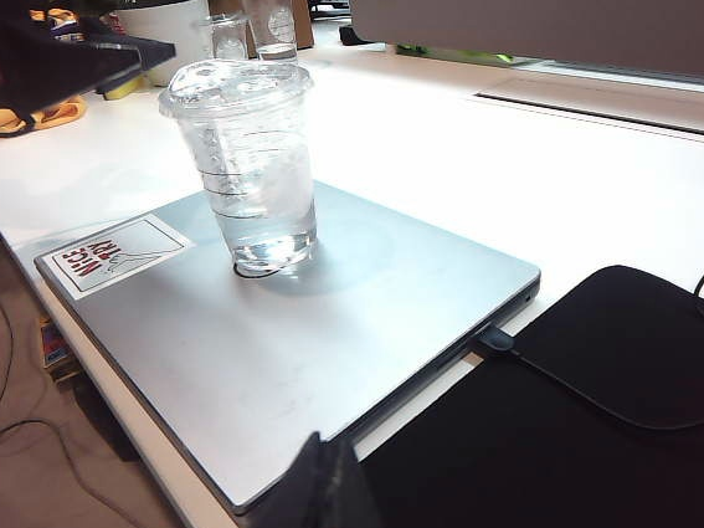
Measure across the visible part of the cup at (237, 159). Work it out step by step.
Real size ≈ 14.6 cm
Edges: (234, 59), (241, 275)
Size in the image = sqrt((241 - 234)^2 + (275 - 59)^2) = 216 px
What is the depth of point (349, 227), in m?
0.437
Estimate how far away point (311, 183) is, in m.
0.389
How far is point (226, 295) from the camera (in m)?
0.375
